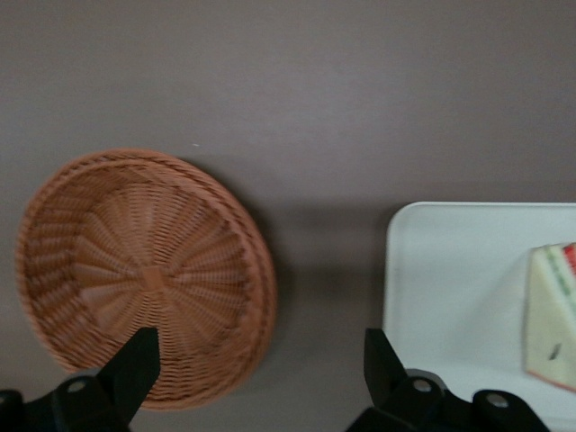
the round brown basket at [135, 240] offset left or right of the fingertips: left 6.5 inches
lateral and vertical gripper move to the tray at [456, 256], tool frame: right 7.5 inches, down 0.8 inches
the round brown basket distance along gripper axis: 9.5 inches
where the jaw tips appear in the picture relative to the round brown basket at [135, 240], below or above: below
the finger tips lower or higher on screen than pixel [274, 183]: lower
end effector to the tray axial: 8.1 inches
